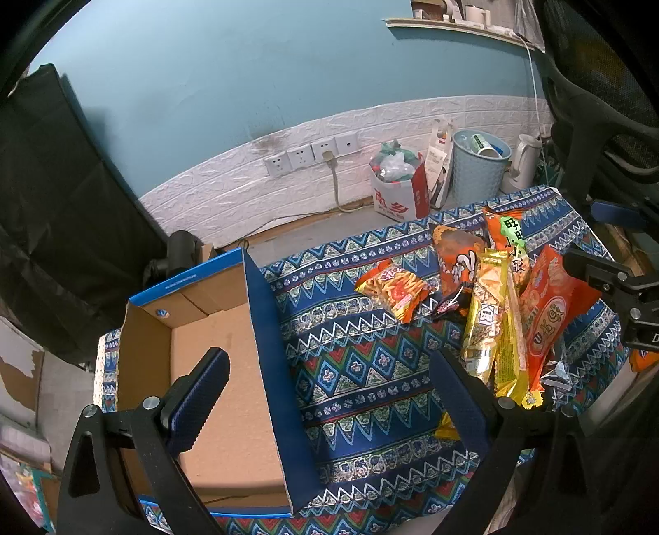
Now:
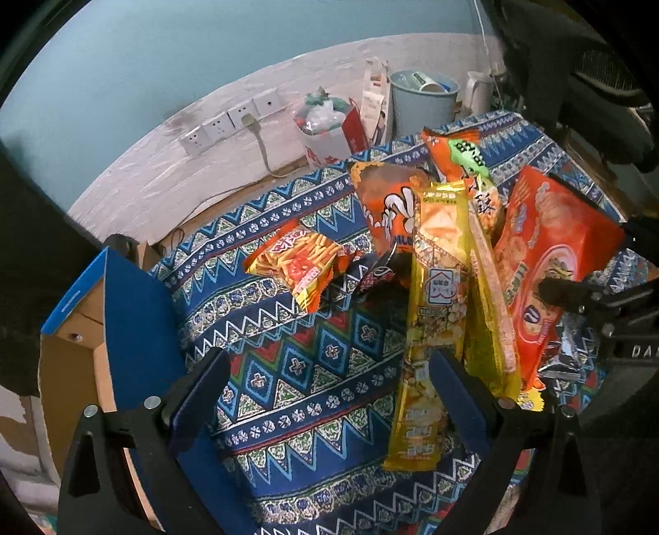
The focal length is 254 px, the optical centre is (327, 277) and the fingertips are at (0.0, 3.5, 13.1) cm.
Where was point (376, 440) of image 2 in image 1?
[431, 416]
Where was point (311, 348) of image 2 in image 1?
[395, 349]
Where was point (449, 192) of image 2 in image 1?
[498, 258]
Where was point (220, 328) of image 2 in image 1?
[328, 327]
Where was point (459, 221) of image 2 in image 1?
[501, 277]
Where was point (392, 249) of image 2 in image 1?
[459, 289]
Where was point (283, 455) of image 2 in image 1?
[368, 421]
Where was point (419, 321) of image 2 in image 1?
[472, 333]
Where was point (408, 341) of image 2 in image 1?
[464, 346]
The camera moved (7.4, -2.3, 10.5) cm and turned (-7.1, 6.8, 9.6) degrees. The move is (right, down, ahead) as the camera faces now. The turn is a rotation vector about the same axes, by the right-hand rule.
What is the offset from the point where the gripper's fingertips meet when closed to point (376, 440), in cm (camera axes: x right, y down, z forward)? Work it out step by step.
In image 1: (431, 416)
Lens distortion: large, but it mostly cancels out here
Corrected for the turn = (431, 416) rotated by (7.1, -6.8, -9.6) degrees = (410, 358)
Shift in y = 358 − 440 = -82 px
Pixels from centre = 358 − 277 = 81 px
Depth = (focal length × move down − pixels from centre × move ahead) / shift = (254 × (-2.3) − 81 × 10.5) / (-82) = (-584.2 − 850.5) / (-82) = -1434.7 / (-82) = 17.5 cm
Right of the camera ≈ 4.0 cm
Down from the camera ≈ 13.4 cm
Offset = (right, down, depth) − fingertips = (4.0, 13.4, 17.5) − (0.0, 3.5, 13.1) = (4.0, 9.9, 4.4) cm
Would closing now pinch that exact spot? no
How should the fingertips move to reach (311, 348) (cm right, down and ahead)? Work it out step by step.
In image 1: (395, 349)
Lens distortion: too large to triangulate
Depth by eye ≈ 22.1 cm
Right of the camera = (x − centre x) × depth / focal length = (311 − 327) × 22.1 / 254 = -1.4 cm
Down from the camera = (y − centre y) × depth / focal length = (348 − 277) × 22.1 / 254 = 6.2 cm
Offset = (right, down, depth) − fingertips = (-1.4, 6.2, 22.1) − (0.0, 3.5, 13.1) = (-1.4, 2.7, 9.0) cm
Would closing now pinch that exact spot? no
